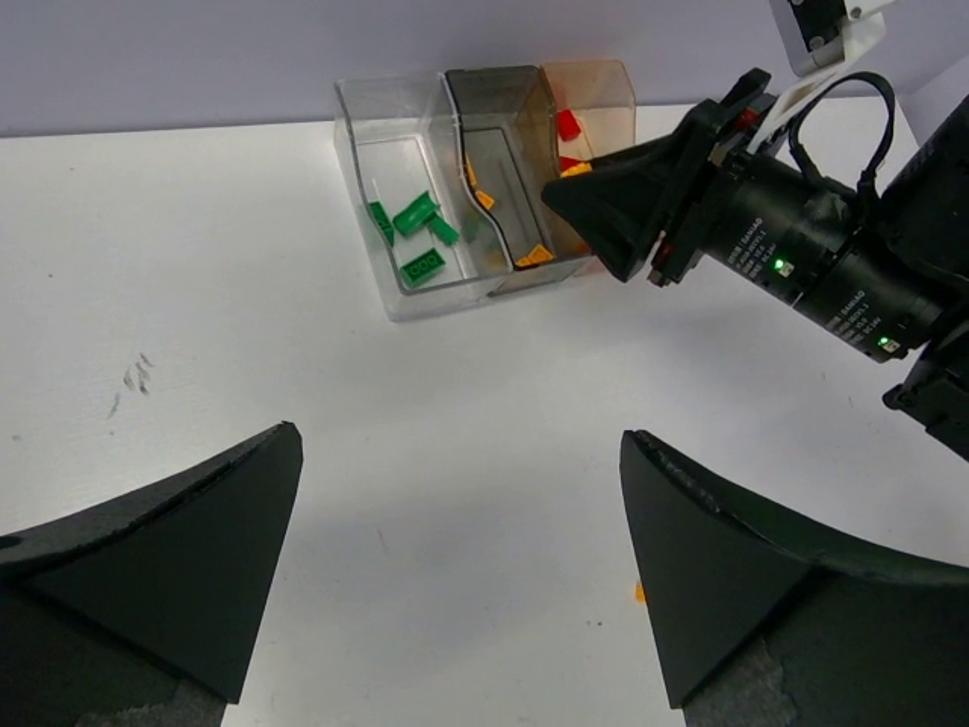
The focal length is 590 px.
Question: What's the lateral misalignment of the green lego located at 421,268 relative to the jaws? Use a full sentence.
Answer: The lateral move that lines the hand up with the green lego located at 421,268 is 43 mm to the left.

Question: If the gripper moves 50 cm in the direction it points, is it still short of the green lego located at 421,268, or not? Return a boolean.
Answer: False

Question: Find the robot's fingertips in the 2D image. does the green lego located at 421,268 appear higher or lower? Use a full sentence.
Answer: The green lego located at 421,268 is higher in the 2D image.

